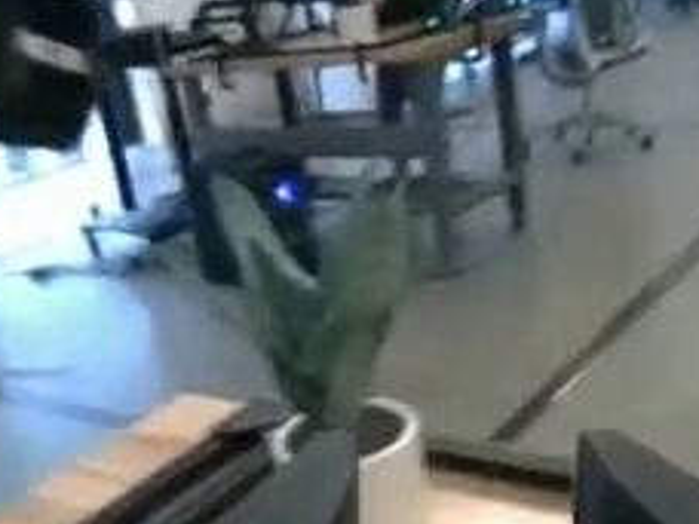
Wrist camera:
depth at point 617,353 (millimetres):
2824
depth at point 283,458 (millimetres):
639
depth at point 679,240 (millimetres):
3571
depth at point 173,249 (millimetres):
4515
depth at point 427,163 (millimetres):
3599
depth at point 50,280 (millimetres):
4369
